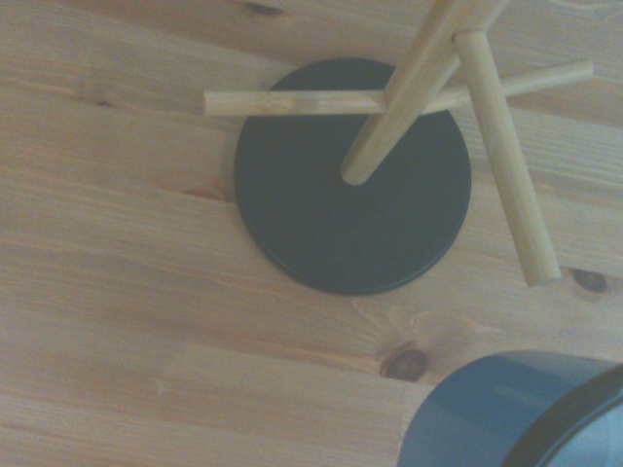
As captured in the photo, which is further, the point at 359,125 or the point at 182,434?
the point at 359,125

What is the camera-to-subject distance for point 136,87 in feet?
1.28

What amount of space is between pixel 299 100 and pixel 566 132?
256 mm

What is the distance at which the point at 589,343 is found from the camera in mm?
393

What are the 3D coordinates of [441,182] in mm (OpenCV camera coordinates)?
(87, -38, 386)

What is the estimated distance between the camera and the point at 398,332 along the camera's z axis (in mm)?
381

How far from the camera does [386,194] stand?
380 mm

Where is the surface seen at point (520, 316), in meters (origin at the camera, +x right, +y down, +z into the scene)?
(0.140, 0.050, 0.391)

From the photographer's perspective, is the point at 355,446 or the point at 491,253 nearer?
the point at 355,446

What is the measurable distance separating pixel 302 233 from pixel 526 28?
0.739 ft

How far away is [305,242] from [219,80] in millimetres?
127

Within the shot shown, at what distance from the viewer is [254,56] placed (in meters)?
0.40

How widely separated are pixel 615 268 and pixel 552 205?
59mm

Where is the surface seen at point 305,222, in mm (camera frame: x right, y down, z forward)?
(-2, -12, 373)

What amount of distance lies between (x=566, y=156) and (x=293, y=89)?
0.20m

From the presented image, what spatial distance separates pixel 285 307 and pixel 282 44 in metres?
0.18

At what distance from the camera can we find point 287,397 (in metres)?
0.37

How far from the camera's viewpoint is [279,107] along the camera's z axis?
23.8cm

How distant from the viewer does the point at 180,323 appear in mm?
368

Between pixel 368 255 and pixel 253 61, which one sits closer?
pixel 368 255

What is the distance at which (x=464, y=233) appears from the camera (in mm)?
397
